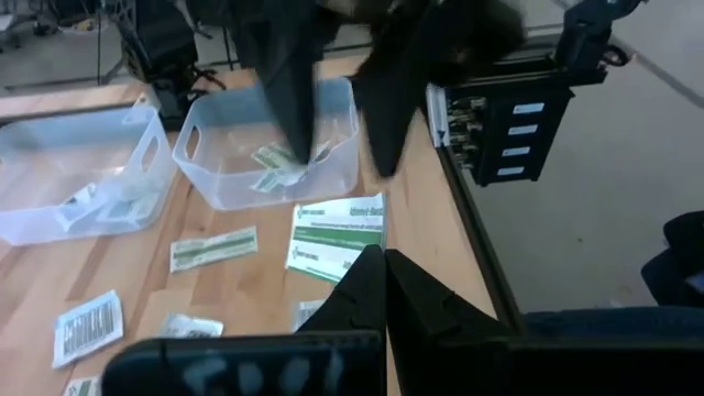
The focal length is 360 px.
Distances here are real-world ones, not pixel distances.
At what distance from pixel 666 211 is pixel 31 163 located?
5.961 feet

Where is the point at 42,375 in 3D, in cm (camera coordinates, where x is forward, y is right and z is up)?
(29.7, -26.3, -14.7)

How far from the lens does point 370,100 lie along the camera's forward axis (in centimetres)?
16.6

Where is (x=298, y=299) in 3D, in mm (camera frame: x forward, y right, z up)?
(326, -52, -90)

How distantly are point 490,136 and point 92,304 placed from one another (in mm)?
561

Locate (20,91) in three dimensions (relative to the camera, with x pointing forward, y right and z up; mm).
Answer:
(2597, -2463, 803)

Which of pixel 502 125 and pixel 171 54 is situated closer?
pixel 171 54

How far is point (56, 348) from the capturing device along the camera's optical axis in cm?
31.1

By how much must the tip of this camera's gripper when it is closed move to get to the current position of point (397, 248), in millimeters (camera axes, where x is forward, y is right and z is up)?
(248, 32, -28)

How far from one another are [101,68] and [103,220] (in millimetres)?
3096

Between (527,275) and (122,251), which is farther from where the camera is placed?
(527,275)

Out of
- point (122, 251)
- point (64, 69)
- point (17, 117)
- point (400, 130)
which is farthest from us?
point (64, 69)

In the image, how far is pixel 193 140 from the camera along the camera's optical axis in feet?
1.705

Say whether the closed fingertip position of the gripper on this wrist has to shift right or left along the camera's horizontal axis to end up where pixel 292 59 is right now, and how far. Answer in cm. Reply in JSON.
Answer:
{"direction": "left", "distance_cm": 3.2}

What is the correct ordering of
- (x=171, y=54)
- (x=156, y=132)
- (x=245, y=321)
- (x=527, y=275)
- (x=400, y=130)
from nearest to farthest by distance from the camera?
(x=400, y=130)
(x=245, y=321)
(x=156, y=132)
(x=171, y=54)
(x=527, y=275)

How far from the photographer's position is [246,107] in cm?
50.4

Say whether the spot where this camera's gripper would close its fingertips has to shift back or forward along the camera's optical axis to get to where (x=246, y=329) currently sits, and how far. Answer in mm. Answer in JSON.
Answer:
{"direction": "forward", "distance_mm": 201}

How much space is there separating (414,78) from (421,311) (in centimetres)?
11.0

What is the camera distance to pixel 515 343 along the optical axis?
0.037 meters

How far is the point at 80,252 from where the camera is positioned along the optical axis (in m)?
0.388

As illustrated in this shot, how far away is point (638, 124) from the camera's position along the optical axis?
1693 millimetres

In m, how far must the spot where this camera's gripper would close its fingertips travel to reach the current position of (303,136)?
0.053

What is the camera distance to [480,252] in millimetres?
345

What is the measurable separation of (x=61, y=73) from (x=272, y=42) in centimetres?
359.9

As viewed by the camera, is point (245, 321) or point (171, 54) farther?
point (171, 54)

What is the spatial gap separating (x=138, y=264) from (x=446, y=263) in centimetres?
31.5

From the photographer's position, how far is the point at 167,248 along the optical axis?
1.252ft
